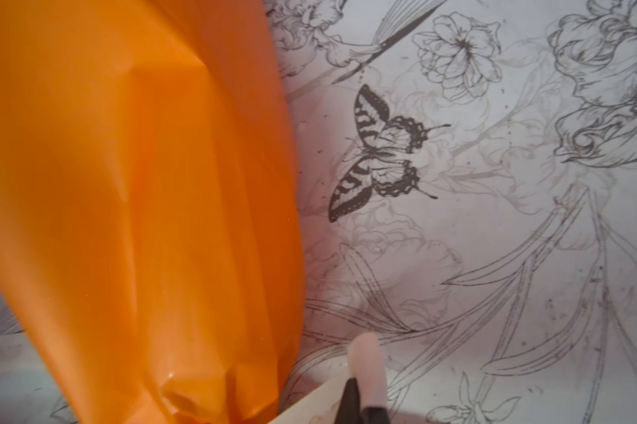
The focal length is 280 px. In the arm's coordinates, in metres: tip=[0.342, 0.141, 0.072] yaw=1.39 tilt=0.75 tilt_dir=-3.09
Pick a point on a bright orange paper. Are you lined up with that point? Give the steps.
Bright orange paper: at (142, 208)
Going straight down, the gripper lands at: (380, 363)
Error right in the picture ≈ -0.076 m
Error up in the picture ≈ 0.060 m
Picture right, in the arm's axes = (cos(yaw), sin(yaw)) = (cos(1.39), sin(1.39)) = (0.180, 0.984)
Picture up, in the arm's axes = (-sin(yaw), cos(yaw)) = (-0.984, 0.180)
Move = error right × picture right + error up × picture up = -0.076 × (0.180, 0.984) + 0.060 × (-0.984, 0.180) = (-0.073, -0.064) m
Target = tip + move = (0.342, 0.141) + (-0.073, -0.064) = (0.269, 0.077) m
Distance to move = √((-0.073)² + (-0.064)²) = 0.097 m
Lined up (within 0.02 m)? 0.097 ≥ 0.02, so no
